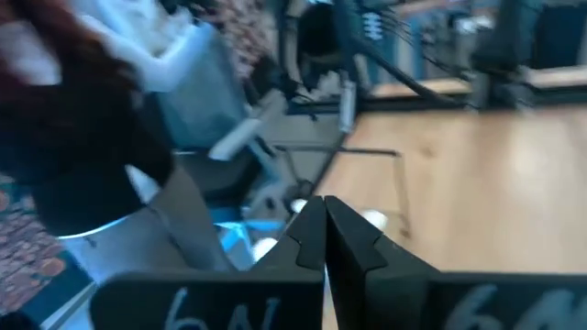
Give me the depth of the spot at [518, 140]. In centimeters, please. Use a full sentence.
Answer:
From where the picture was taken, the spot at [518, 140] is about 63.4 cm away.
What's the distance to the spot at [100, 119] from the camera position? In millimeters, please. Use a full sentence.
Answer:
Measured from the camera, the spot at [100, 119] is 579 mm away.
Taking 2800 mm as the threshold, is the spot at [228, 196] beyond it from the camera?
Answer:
No
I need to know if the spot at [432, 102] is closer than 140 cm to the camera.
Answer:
Yes
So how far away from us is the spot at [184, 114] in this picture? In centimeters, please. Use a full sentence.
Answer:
From the lens, the spot at [184, 114] is about 142.9 cm away.
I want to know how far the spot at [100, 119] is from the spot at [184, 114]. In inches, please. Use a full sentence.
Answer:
Taking depth into account, the spot at [100, 119] and the spot at [184, 114] are 34.4 in apart.
